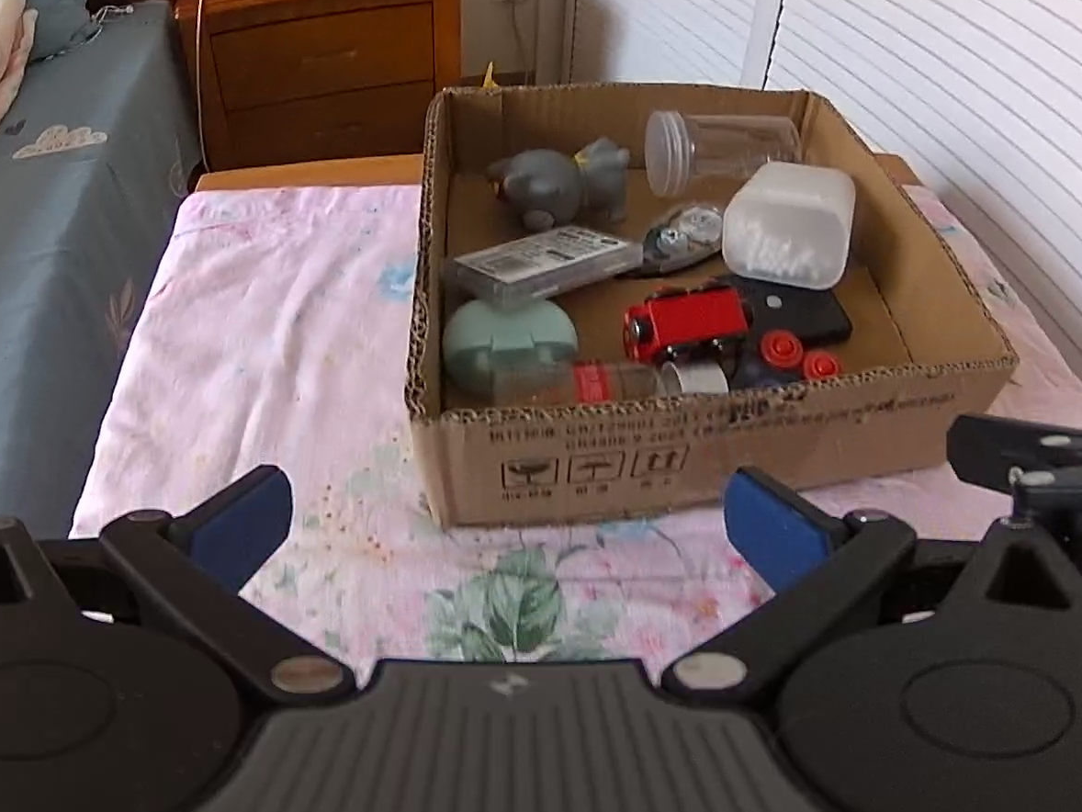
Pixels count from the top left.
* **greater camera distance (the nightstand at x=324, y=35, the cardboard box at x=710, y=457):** The nightstand.
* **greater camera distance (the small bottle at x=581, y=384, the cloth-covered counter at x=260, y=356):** The cloth-covered counter.
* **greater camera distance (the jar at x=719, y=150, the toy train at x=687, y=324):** The jar.
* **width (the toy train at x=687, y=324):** 3.0 centimeters.
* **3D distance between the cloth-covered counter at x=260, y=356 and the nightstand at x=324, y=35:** 85.9 centimeters.
